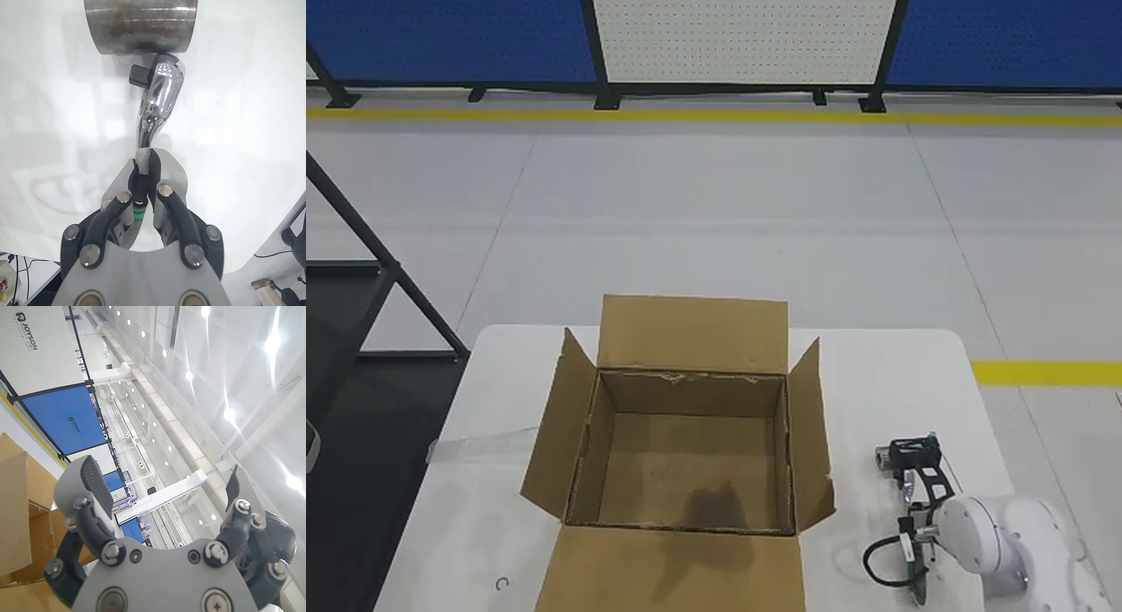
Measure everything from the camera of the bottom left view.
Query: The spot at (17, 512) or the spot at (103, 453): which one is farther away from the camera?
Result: The spot at (103, 453).
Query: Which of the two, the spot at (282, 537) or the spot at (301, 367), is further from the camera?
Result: The spot at (301, 367).
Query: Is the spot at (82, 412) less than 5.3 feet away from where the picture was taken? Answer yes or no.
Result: No.
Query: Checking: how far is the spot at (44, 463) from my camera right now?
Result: Around 7.9 feet.
